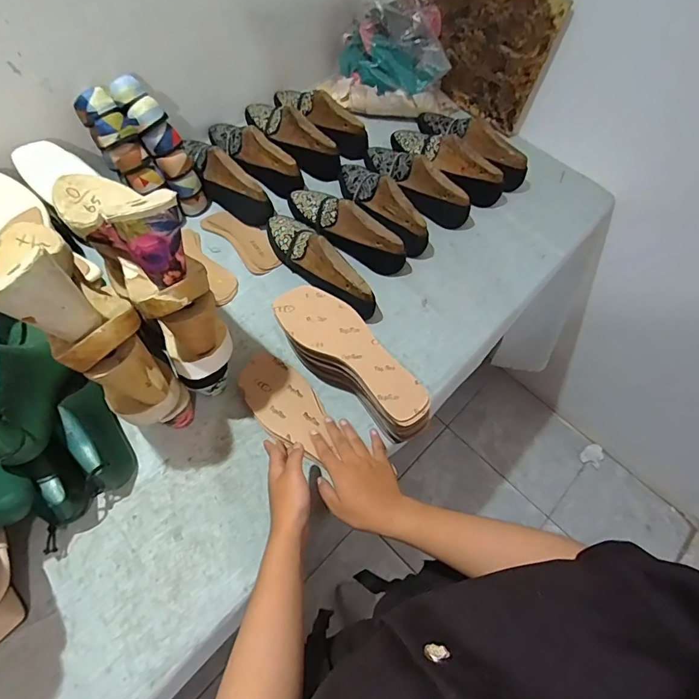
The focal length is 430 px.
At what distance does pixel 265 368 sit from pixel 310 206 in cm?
31.0

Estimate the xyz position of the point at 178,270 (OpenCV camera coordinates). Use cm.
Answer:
(-16.6, -7.6, 41.9)

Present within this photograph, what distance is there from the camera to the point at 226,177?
75.8 cm

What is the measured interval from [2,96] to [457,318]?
0.74 m

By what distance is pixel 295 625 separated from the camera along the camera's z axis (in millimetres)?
394

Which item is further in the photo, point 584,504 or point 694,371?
point 584,504

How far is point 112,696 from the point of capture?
45.8 centimetres

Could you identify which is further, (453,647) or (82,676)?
(82,676)

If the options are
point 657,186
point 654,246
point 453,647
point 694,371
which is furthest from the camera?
point 694,371

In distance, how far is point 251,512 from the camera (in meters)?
0.55

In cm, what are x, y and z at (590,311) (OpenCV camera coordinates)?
(61.6, -9.7, 109.9)

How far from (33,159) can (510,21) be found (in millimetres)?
832

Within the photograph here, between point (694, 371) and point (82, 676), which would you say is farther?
point (694, 371)

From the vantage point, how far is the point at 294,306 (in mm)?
594

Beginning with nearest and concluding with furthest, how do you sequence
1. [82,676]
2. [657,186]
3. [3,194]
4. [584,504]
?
1. [82,676]
2. [3,194]
3. [657,186]
4. [584,504]

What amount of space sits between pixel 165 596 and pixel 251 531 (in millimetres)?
117

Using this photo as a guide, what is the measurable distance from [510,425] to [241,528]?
1081 millimetres

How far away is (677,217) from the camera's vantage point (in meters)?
0.69

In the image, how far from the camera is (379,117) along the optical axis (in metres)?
0.92

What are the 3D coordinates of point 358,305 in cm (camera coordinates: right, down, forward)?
(1.5, -7.1, 69.9)

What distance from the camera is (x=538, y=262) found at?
786 mm

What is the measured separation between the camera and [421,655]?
246 millimetres

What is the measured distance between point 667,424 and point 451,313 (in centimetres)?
68.9
